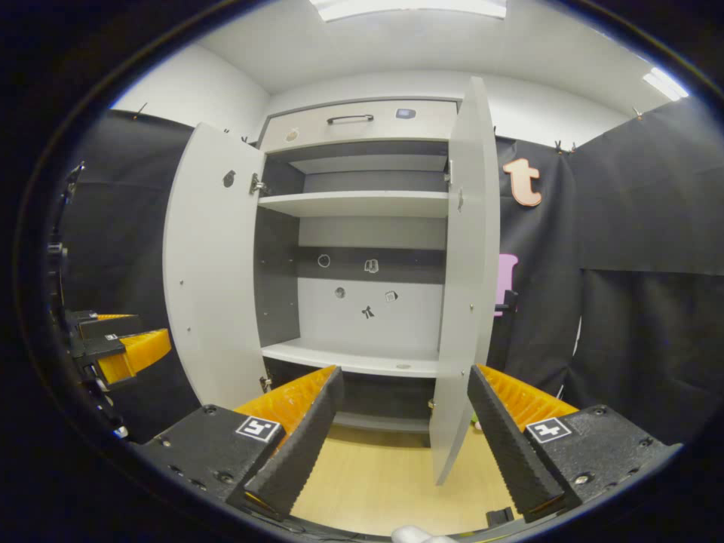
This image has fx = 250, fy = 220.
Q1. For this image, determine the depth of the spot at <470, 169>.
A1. roughly 262 mm

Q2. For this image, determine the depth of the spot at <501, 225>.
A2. roughly 928 mm

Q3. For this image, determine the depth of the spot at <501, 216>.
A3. roughly 926 mm

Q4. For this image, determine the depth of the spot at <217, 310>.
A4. roughly 467 mm

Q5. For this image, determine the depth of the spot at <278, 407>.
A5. roughly 95 mm

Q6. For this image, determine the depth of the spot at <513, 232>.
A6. roughly 916 mm

